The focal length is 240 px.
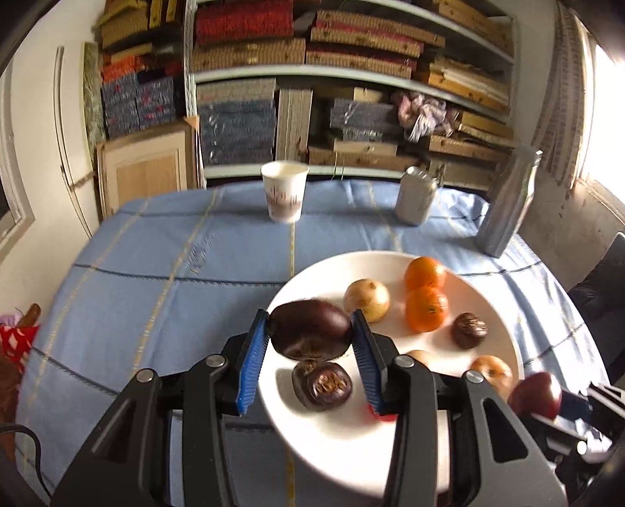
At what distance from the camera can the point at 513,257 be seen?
13.43 inches

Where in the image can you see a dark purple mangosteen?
(311, 330)

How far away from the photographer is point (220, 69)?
0.81m

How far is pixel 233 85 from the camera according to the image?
0.90 m

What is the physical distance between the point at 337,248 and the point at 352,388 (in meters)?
0.21

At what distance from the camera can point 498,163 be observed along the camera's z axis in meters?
1.09

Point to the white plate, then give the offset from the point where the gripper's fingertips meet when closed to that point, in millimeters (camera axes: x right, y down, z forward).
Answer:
(496,312), offset (213, 28, 75)

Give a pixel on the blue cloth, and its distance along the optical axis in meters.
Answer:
(156, 273), 0.280 meters

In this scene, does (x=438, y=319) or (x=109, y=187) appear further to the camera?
(x=109, y=187)

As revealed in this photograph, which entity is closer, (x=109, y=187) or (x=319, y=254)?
(x=319, y=254)

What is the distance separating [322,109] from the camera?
110.5 cm

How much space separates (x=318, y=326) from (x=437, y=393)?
0.06 m

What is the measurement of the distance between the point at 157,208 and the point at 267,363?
407 mm

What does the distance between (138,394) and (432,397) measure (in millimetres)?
96

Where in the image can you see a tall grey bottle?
(508, 205)

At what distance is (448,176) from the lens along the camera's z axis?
1155mm

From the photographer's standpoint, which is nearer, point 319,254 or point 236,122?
point 319,254

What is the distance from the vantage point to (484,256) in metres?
0.34

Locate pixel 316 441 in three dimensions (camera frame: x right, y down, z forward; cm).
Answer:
(0.5, 12.6, 12.9)

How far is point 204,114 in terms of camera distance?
96.1 centimetres

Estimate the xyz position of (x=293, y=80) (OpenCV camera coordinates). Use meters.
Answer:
(-0.080, -0.922, 1.002)

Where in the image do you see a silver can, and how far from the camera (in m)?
(415,201), 0.371 m

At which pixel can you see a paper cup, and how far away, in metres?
[285, 191], 0.344 metres
